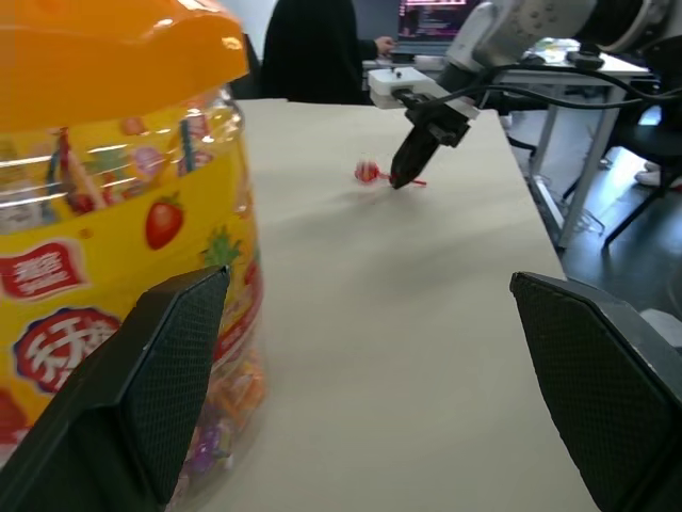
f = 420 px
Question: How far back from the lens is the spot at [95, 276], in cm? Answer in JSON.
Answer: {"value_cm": 10.4}

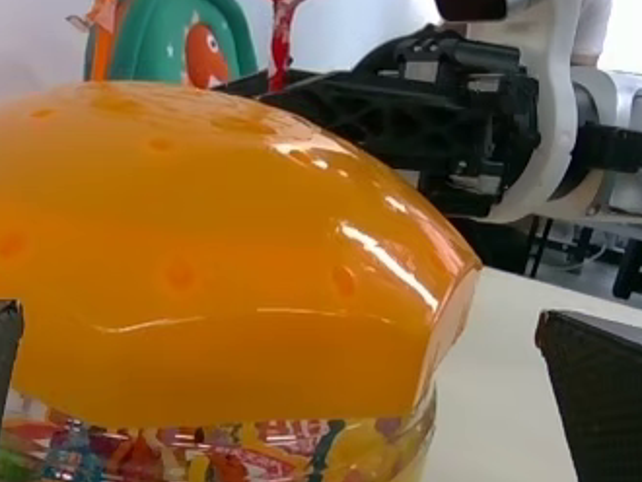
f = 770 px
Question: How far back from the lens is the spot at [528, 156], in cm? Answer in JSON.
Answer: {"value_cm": 25.9}

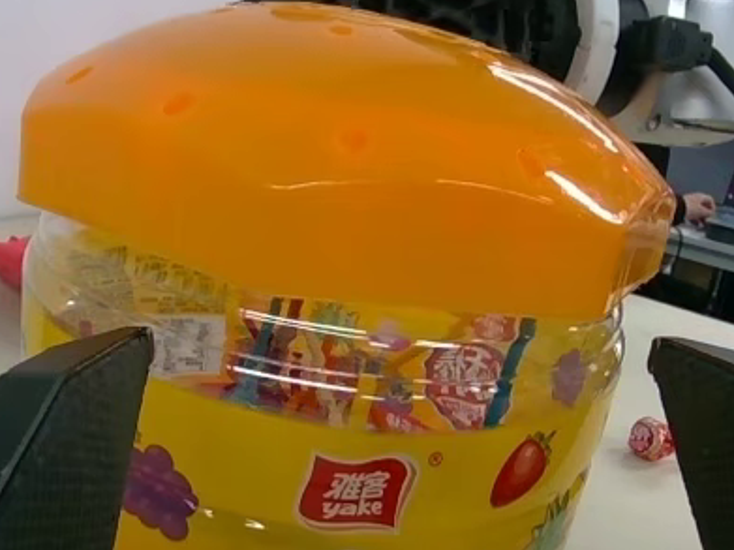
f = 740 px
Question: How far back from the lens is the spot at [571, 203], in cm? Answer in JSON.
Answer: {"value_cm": 11.2}

